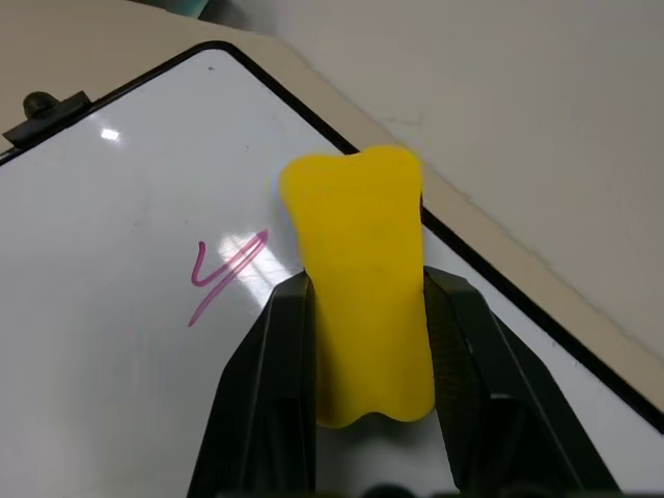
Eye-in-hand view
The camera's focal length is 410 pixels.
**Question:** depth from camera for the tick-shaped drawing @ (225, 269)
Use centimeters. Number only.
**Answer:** 13.0

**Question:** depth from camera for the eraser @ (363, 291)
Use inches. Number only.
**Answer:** 3.7

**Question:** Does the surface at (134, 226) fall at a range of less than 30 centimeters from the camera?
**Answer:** Yep

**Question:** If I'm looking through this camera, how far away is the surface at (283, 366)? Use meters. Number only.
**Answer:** 0.065

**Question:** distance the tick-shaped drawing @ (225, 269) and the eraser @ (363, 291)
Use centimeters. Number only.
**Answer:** 5.4

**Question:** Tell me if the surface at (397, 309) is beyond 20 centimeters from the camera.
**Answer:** Nope

